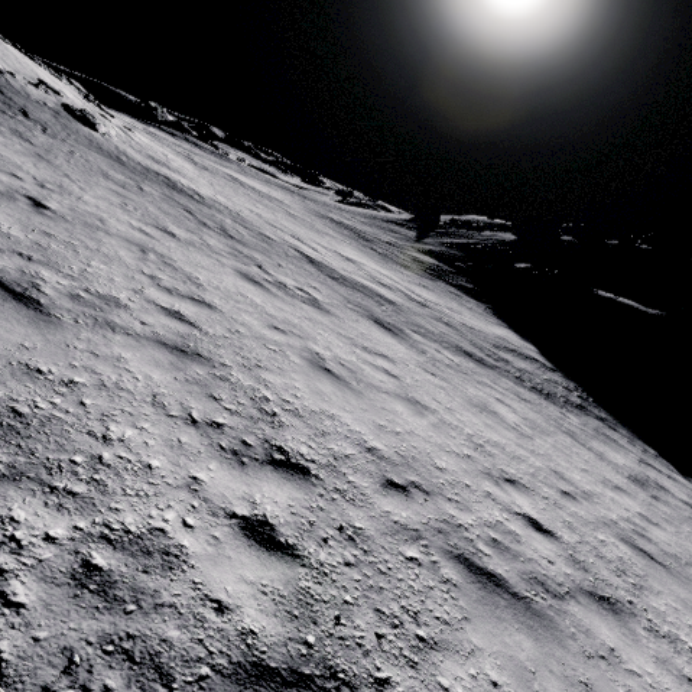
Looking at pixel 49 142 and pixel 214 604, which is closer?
pixel 214 604

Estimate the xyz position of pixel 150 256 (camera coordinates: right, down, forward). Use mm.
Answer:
(-3566, -1675, 8920)

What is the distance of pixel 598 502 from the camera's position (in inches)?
322

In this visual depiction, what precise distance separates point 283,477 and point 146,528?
145 centimetres

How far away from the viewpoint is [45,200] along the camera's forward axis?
8.94m

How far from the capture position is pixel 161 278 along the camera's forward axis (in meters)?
8.13

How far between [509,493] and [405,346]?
6.08m

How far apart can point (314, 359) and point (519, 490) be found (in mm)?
3939

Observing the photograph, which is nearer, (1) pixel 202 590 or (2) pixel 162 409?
(1) pixel 202 590

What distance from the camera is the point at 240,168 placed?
6035cm

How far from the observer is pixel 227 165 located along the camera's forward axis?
185 feet

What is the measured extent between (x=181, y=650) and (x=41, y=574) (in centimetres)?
90

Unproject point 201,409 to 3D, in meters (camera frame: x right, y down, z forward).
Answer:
(-1.49, 0.66, 5.04)

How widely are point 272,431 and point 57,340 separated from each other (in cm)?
235

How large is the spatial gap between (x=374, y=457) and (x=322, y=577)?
2.25 meters

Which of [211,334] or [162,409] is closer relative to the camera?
[162,409]

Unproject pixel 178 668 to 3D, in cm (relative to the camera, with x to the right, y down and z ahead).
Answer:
(-89, 175, 266)

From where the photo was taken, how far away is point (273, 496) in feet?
14.1

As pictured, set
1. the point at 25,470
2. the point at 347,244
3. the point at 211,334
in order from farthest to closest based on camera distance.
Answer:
the point at 347,244
the point at 211,334
the point at 25,470

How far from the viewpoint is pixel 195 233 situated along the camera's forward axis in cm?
1253

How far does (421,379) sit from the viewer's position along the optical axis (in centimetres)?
1009

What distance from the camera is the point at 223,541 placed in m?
3.58

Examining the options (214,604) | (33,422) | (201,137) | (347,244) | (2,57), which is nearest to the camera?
(214,604)
